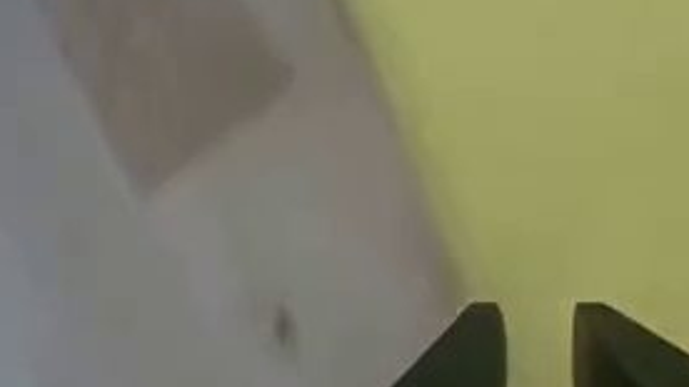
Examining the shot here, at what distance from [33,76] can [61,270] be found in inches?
2.45

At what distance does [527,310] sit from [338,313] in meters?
0.04

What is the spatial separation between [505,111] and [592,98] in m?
0.02

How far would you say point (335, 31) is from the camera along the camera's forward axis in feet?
0.65

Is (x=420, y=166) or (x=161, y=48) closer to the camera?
(x=420, y=166)

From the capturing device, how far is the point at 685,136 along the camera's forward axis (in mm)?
151

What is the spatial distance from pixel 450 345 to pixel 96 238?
4.90 inches

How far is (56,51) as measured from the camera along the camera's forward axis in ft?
0.75

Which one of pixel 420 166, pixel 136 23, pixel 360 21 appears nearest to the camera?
pixel 420 166

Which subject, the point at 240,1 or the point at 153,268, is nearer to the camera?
the point at 153,268

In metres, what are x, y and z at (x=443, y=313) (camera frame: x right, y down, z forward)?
(0.019, 0.023, 0.154)

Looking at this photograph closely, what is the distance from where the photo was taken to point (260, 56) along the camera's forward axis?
0.20m

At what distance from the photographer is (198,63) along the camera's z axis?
0.21m

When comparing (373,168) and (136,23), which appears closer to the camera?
(373,168)

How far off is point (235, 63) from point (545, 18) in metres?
0.08

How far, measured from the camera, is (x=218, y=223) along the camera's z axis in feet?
0.60

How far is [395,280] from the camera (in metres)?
0.16

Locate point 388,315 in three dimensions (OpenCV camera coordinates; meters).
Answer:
(0.009, 0.024, 0.158)

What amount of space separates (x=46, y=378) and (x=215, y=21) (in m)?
0.09

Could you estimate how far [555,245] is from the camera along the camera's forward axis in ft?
0.49

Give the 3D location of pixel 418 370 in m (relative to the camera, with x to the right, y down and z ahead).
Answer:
(0.008, 0.018, 0.081)

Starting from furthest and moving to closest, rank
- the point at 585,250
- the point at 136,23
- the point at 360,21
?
the point at 136,23
the point at 360,21
the point at 585,250

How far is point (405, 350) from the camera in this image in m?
0.15
